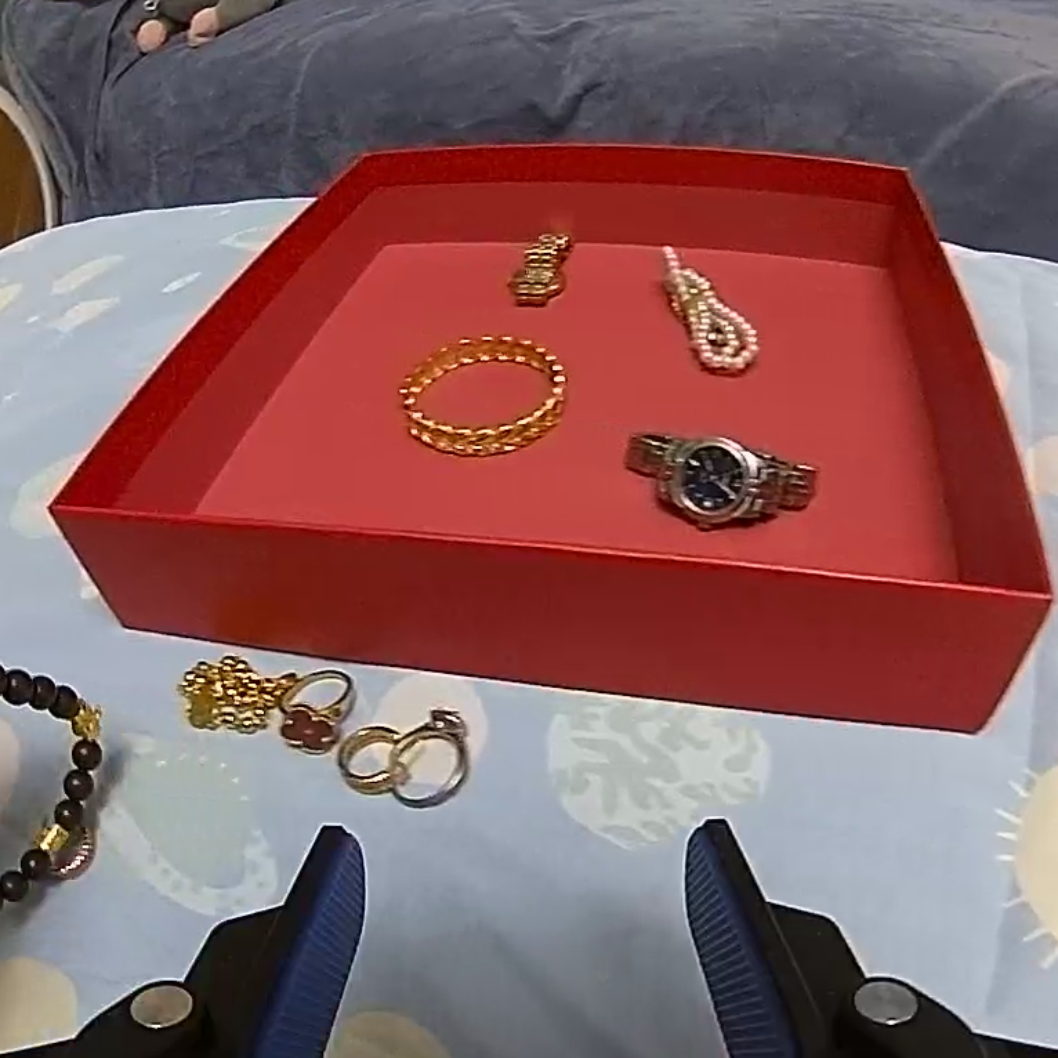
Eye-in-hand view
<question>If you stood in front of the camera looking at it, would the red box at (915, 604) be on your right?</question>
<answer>no</answer>
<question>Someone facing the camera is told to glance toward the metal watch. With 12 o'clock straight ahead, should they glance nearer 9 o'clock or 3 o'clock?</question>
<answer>9 o'clock</answer>
